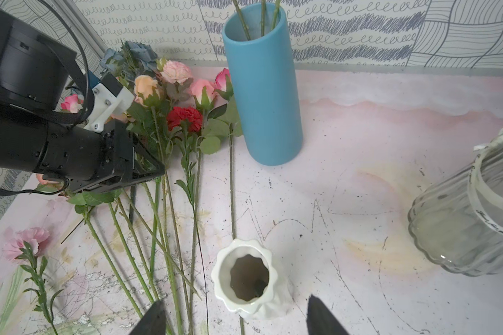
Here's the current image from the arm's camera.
For alignment with the matte blue cylindrical vase near (259, 58), the direction of travel is right.
Distance from the fingertips to the red carnation: 403 mm.
The horizontal offset in the image from the tool tip to the small white vase near (259, 304) is 18 mm to the right.
Relative to where the jaws point in the wrist view, the matte blue cylindrical vase near (259, 58) is 77 mm up.
